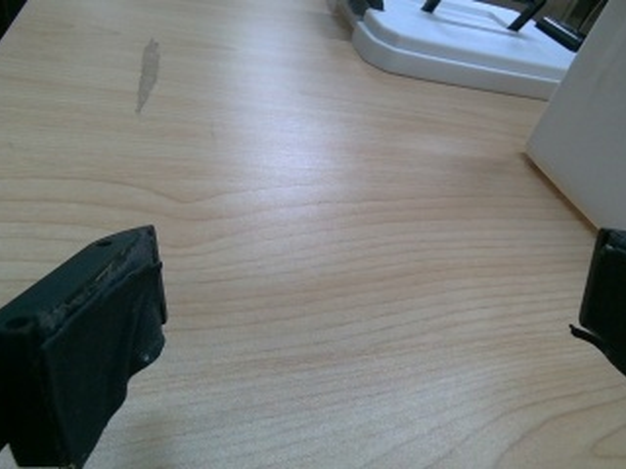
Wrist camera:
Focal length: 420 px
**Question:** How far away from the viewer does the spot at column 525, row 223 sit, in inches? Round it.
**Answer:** The depth is 9 inches.

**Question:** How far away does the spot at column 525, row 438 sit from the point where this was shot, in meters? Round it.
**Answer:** The camera is 0.13 meters from the spot at column 525, row 438.

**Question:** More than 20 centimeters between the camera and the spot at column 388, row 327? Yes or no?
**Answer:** No

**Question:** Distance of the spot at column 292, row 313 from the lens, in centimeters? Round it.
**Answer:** It's 15 centimeters away.

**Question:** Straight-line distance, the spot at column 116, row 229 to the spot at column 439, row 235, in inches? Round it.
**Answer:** roughly 6 inches

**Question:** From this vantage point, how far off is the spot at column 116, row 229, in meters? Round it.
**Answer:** Estimated at 0.16 meters.

